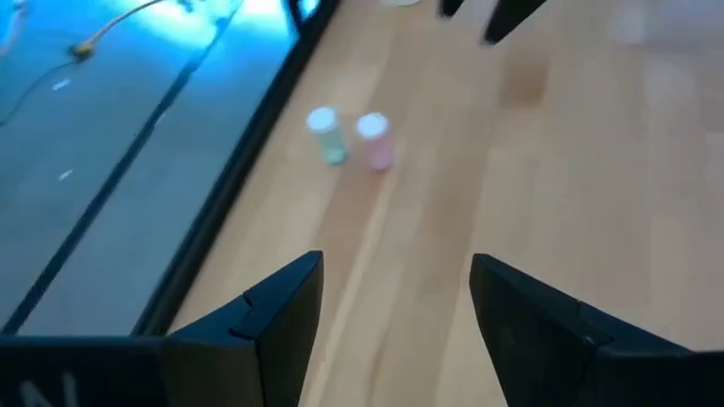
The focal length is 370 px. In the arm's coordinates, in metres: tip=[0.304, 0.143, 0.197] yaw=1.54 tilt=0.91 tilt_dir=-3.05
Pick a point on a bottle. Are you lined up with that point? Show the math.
Bottle: pixel (322, 117)
Spot straight below the gripper: (421, 371)
Gap right in the picture ≈ -0.073 m
Gap up in the picture ≈ 0.212 m
Picture right, in the arm's axes = (cos(yaw), sin(yaw)) = (cos(1.54), sin(1.54)) = (0.031, 1.000)
Picture up, in the arm's axes = (-sin(yaw), cos(yaw)) = (-1.000, 0.031)
Move = gap right * picture right + gap up * picture up = -0.073 * (0.031, 1.000) + 0.212 * (-1.000, 0.031) = (-0.214, -0.066) m
New position = tip + move = (0.304, 0.143) + (-0.214, -0.066) = (0.090, 0.077) m
Distance to move = sqrt((-0.214)^2 + (-0.066)^2) = 0.224 m
Lined up (within 0.02 m)? 0.224 >= 0.02, so no
